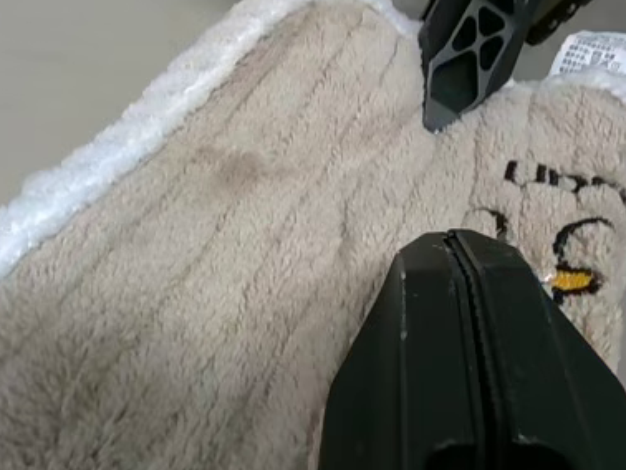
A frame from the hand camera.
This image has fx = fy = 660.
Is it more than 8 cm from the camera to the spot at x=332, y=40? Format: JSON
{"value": true}
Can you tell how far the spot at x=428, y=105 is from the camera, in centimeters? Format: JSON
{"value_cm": 15}
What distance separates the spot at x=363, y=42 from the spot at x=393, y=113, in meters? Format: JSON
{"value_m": 0.02}
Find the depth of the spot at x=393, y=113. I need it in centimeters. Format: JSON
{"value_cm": 14}
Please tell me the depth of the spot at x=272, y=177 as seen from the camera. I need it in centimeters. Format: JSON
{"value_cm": 12}
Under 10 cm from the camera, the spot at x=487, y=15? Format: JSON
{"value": false}
